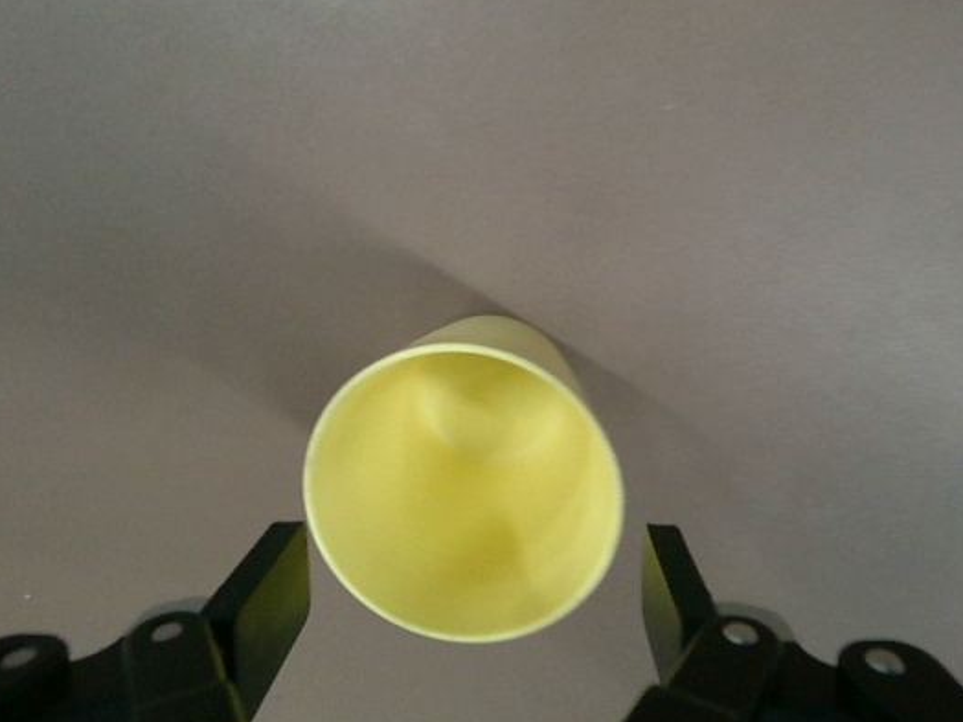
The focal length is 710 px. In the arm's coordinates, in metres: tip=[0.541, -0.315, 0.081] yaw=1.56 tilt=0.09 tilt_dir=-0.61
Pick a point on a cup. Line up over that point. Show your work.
Cup: at (464, 496)
Spot straight below the gripper: (498, 462)
Error right in the picture ≈ -0.010 m
Error up in the picture ≈ -0.006 m
Picture right, in the arm's axes = (cos(yaw), sin(yaw)) = (cos(1.56), sin(1.56)) = (0.011, 1.000)
Picture up, in the arm's axes = (-sin(yaw), cos(yaw)) = (-1.000, 0.011)
Move = error right × picture right + error up × picture up = -0.010 × (0.011, 1.000) + (-0.006) × (-1.000, 0.011) = (0.006, -0.010) m
New position = tip + move = (0.541, -0.315) + (0.006, -0.010) = (0.547, -0.325) m
Length of the move = √(0.006² + (-0.010)²) = 0.012 m
Lined up already (within 0.02 m)? 0.012 < 0.02, so yes
